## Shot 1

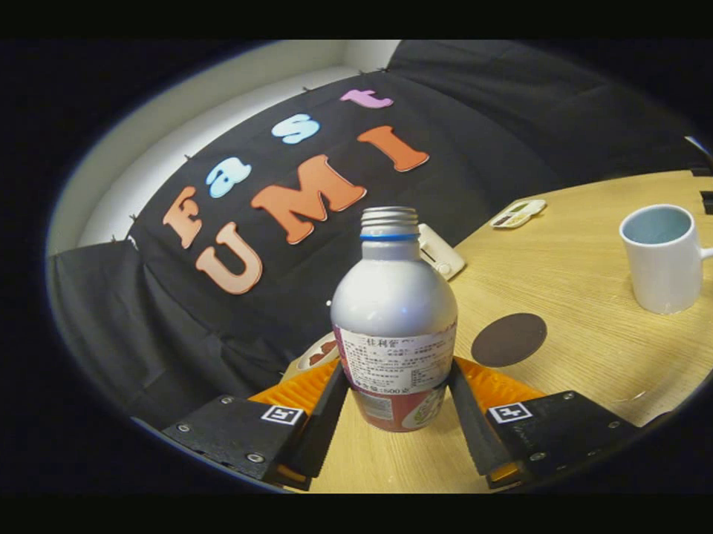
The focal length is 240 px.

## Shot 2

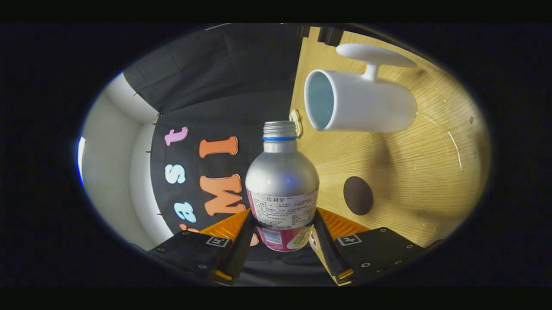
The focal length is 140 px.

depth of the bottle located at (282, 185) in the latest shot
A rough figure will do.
10 centimetres
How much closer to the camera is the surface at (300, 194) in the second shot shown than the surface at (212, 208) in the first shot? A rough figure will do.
66 centimetres
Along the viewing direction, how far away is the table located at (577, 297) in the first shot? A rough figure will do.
15 centimetres
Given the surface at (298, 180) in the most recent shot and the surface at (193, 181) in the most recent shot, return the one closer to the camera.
the surface at (298, 180) in the most recent shot
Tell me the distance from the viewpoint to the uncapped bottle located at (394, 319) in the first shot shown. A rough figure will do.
9 centimetres
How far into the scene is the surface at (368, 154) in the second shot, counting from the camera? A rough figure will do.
15 centimetres
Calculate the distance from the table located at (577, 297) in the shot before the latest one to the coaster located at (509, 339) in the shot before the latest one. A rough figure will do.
8 centimetres
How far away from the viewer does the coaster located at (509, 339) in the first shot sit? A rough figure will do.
19 centimetres
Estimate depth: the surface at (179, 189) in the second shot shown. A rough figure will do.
72 centimetres
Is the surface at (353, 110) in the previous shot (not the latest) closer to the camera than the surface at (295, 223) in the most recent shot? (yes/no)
no
